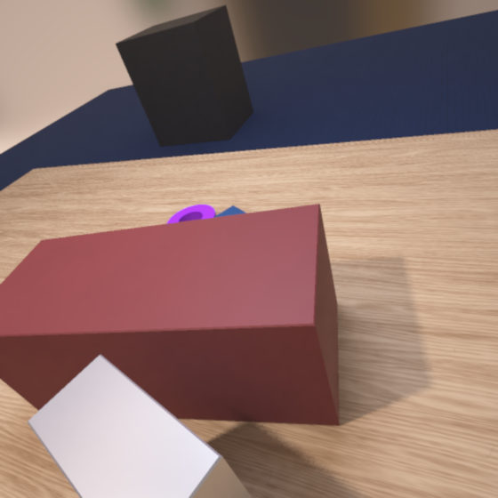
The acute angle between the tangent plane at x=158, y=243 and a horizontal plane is 0°.
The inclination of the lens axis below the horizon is 37°.
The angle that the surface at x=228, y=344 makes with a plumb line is 0°.
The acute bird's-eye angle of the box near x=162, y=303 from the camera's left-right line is 10°.
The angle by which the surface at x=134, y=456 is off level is 0°.
